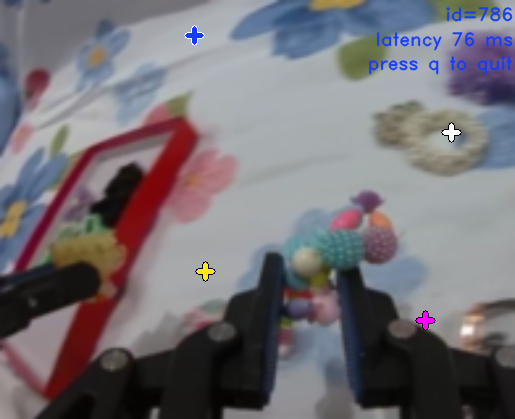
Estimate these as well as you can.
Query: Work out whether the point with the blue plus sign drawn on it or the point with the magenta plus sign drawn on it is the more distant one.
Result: point with the blue plus sign drawn on it
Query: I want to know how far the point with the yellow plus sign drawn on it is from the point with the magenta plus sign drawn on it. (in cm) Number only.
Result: 15.1
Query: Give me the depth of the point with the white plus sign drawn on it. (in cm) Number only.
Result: 20.9
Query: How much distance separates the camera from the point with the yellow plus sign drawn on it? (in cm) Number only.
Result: 25.0
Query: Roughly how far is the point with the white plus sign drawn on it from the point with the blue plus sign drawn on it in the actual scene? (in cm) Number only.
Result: 39.9
